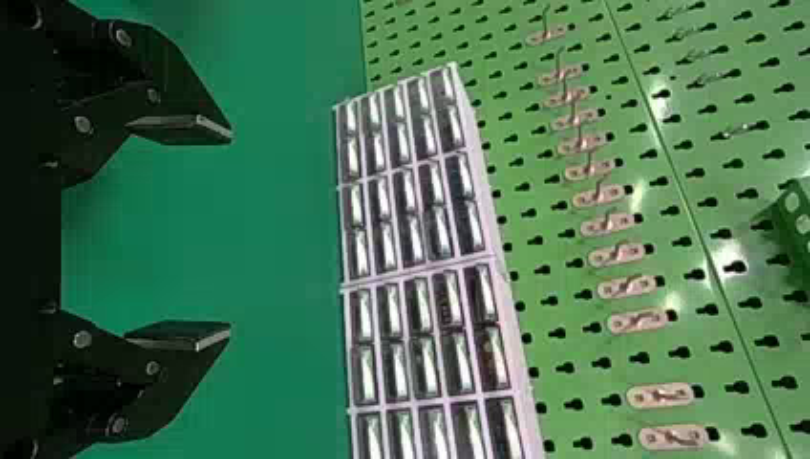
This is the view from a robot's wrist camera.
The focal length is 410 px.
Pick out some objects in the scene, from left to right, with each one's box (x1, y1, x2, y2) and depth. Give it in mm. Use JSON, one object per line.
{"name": "white drawer organizer", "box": [334, 63, 543, 459], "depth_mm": 512}
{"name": "green perforated pegboard", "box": [363, 0, 810, 457], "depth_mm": 570}
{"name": "metal pegboard hook", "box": [525, 4, 567, 46], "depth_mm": 788}
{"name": "metal pegboard hook", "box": [650, 388, 690, 402], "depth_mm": 544}
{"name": "metal pegboard hook", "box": [667, 27, 697, 42], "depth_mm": 690}
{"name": "metal pegboard hook", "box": [676, 44, 730, 65], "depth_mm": 671}
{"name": "metal pegboard hook", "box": [686, 69, 741, 90], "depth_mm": 652}
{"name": "metal pegboard hook", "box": [711, 120, 770, 140], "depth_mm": 610}

